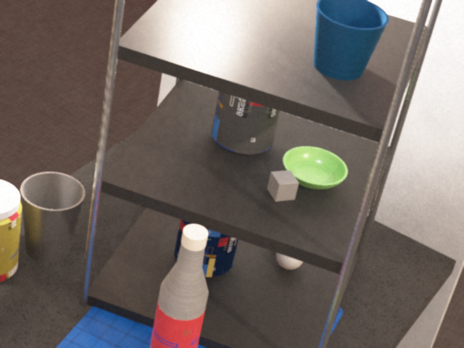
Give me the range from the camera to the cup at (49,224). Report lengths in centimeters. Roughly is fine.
147 cm
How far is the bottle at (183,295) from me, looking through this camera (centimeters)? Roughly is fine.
129 cm
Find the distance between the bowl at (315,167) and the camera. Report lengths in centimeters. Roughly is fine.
145 cm
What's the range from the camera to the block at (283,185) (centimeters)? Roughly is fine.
136 cm
